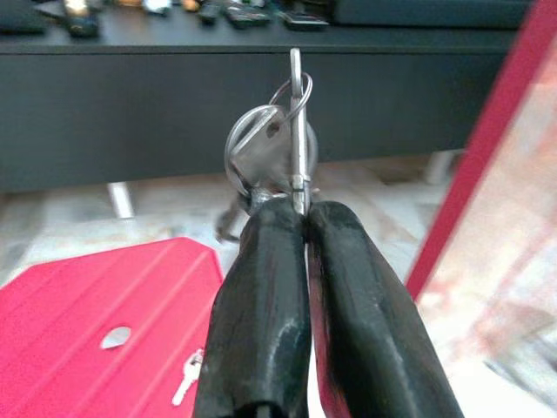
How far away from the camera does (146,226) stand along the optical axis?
1061 millimetres

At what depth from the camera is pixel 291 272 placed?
0.206 ft

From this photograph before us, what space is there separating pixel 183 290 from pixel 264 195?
341mm

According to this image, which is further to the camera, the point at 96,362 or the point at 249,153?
the point at 96,362

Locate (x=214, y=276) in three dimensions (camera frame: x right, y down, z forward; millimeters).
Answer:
(-82, 91, 452)

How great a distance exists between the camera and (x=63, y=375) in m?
0.343

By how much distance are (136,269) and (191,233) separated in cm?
61.6

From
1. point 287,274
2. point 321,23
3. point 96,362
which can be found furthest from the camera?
point 321,23

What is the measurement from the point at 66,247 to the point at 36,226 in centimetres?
13.5

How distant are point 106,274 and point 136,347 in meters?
0.111

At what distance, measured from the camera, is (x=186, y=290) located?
432mm

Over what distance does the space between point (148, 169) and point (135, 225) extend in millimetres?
255

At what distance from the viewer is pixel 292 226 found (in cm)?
7.7

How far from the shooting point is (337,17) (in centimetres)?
91.5

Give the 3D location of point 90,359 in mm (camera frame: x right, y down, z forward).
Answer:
(-191, 157, 356)

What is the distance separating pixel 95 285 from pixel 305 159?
1.322ft

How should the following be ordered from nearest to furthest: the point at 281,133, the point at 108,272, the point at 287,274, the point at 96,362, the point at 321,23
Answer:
the point at 287,274, the point at 281,133, the point at 96,362, the point at 108,272, the point at 321,23

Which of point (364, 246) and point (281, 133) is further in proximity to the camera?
point (281, 133)

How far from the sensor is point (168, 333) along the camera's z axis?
1.259ft

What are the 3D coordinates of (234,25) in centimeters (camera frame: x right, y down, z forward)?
(-10.7, -43.3, 84.7)

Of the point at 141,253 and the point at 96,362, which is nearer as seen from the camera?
the point at 96,362

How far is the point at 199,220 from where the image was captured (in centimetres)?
110.0

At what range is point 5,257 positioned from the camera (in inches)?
36.74
